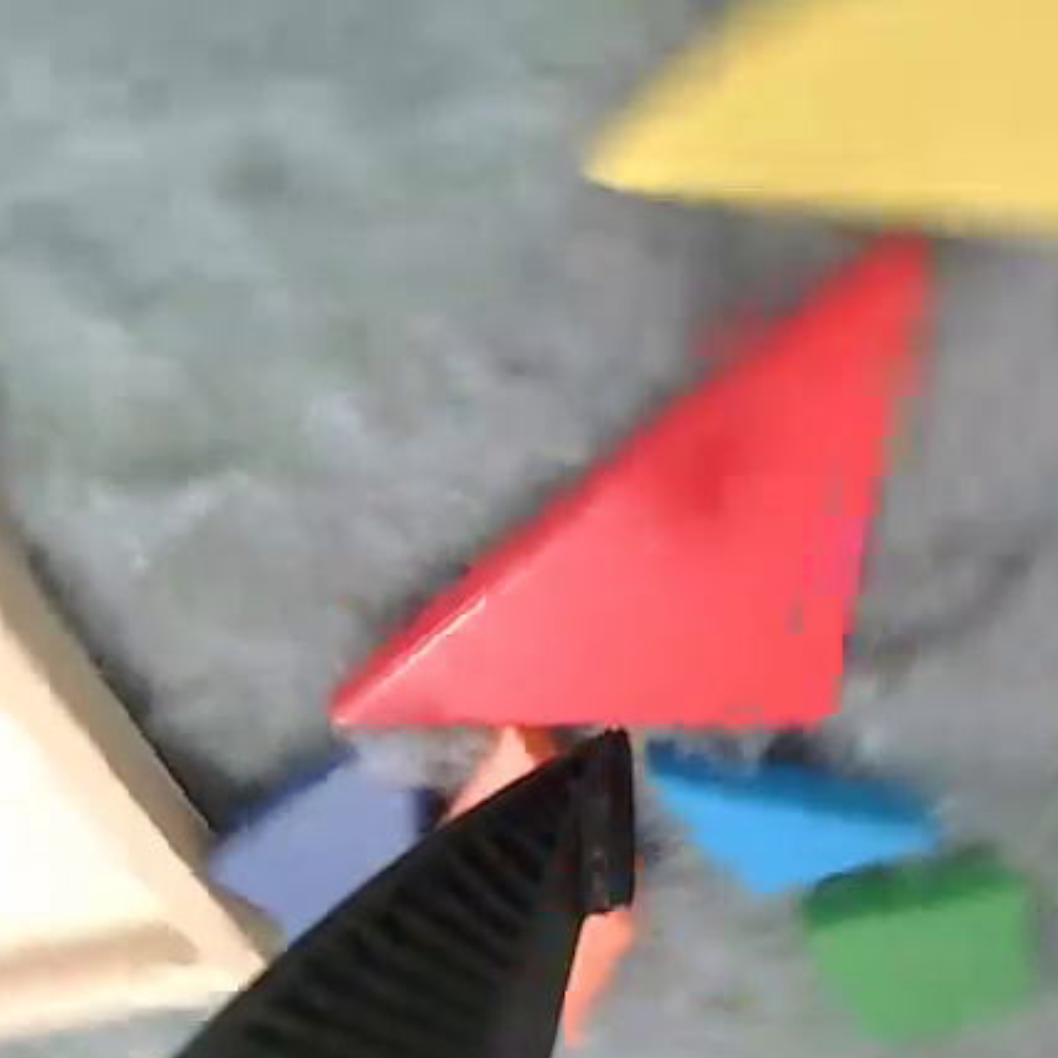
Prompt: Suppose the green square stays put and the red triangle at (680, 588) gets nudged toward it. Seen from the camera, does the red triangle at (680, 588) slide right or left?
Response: Right

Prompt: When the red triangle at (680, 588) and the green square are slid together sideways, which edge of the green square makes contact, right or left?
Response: Left

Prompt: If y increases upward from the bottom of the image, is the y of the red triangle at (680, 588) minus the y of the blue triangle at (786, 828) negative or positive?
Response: Positive

